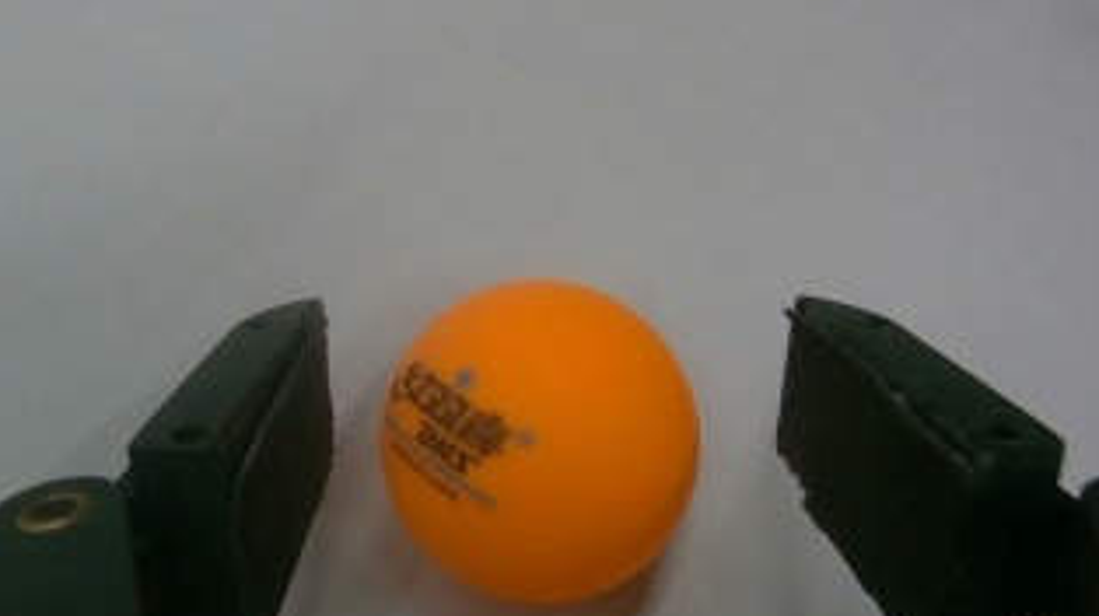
the orange ball width across = 38 millimetres
sensor-to-orange ball distance = 79 millimetres
